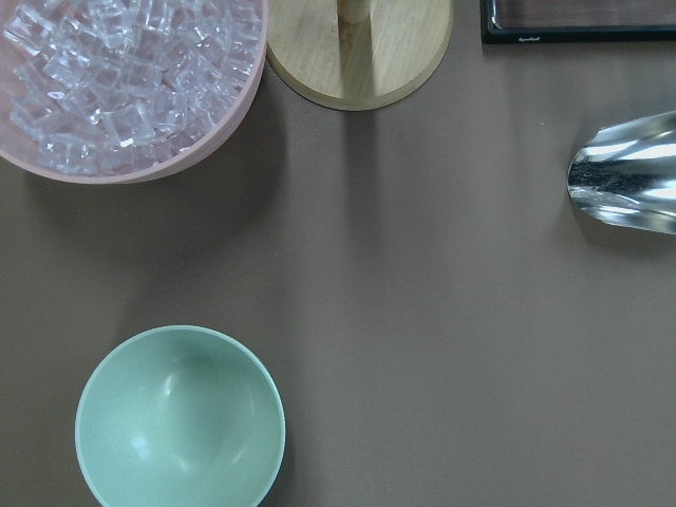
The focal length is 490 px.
Question: Estimate how far from the lens the surface at (406, 442) is.
1. 14.2 inches
2. 28.4 inches
3. 56.9 inches
Answer: 1. 14.2 inches

Question: Distance from the surface at (538, 146) to the surface at (275, 83)?
1. 5.8 inches
2. 8.1 inches
Answer: 2. 8.1 inches

Question: Give me the range from the camera to the surface at (275, 83).
1. 24.3 inches
2. 14.9 inches
3. 39.8 inches
4. 9.1 inches
Answer: 2. 14.9 inches

